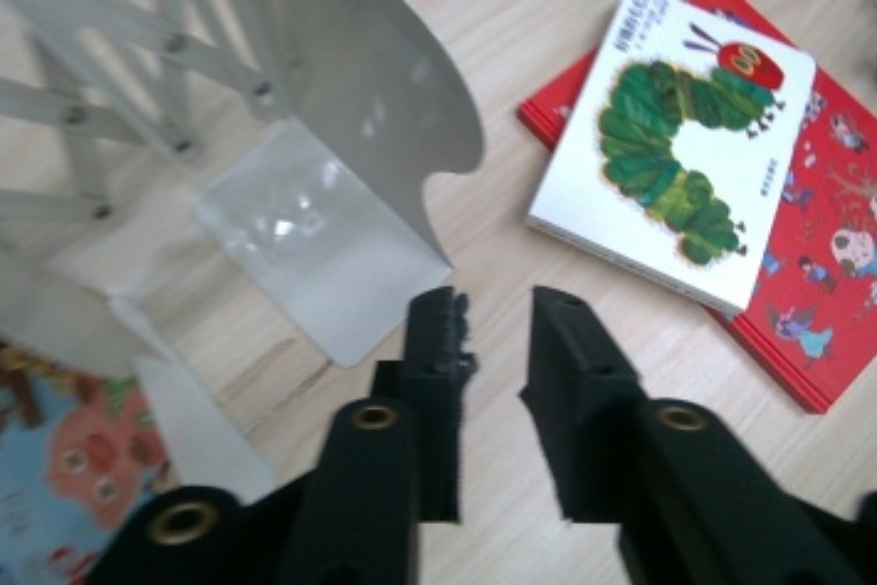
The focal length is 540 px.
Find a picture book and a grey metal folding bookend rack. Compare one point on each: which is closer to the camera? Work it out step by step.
Picture book: pixel (663, 178), depth ~ 30.1 cm
Grey metal folding bookend rack: pixel (337, 67), depth ~ 21.5 cm
Comparison: 21.5 < 30.1
Answer: grey metal folding bookend rack
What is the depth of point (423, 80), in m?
0.169
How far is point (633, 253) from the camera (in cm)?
29.0
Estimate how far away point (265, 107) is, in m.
0.299
